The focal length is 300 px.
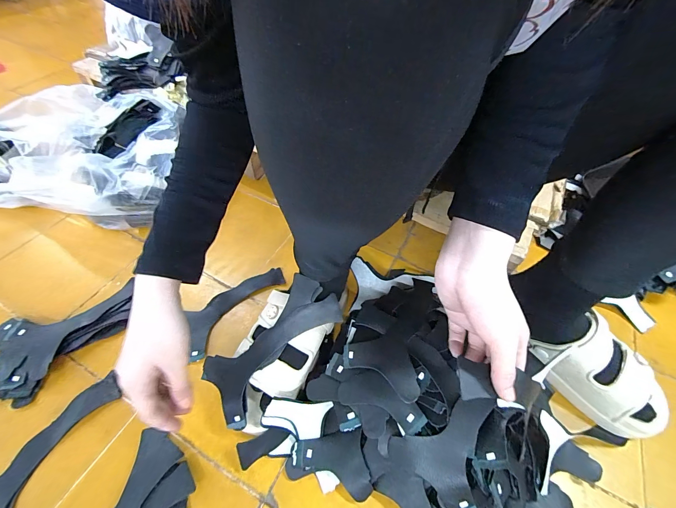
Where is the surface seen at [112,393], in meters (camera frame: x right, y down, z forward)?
(-0.302, 0.187, 0.408)

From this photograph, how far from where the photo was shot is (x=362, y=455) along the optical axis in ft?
1.171

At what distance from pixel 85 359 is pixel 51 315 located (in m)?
0.103

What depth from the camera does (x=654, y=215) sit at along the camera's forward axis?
27.4 centimetres

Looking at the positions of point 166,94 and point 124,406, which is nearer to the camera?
point 124,406

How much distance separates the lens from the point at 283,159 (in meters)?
0.245

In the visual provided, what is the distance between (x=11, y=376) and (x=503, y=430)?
603mm

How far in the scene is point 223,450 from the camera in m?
0.376

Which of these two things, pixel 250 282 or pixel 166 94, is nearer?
pixel 250 282

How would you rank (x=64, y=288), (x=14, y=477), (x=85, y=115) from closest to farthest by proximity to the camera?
(x=14, y=477)
(x=64, y=288)
(x=85, y=115)

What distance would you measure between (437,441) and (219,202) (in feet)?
1.171

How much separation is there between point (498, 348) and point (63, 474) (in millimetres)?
500

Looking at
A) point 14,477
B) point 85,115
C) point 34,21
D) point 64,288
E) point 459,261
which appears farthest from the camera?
point 34,21

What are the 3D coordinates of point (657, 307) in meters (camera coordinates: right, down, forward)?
(0.539, 0.090, 0.512)

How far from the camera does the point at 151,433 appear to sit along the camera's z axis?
1.256 ft

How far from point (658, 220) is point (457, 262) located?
0.192 meters

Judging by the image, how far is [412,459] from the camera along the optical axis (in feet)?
1.117

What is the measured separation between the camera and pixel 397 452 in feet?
1.147

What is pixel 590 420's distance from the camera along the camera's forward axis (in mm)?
413

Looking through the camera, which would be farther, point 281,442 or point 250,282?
point 250,282

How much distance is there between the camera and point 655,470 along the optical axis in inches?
14.90

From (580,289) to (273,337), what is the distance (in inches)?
14.58

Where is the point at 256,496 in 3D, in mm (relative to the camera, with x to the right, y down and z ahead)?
(-95, 279, 351)
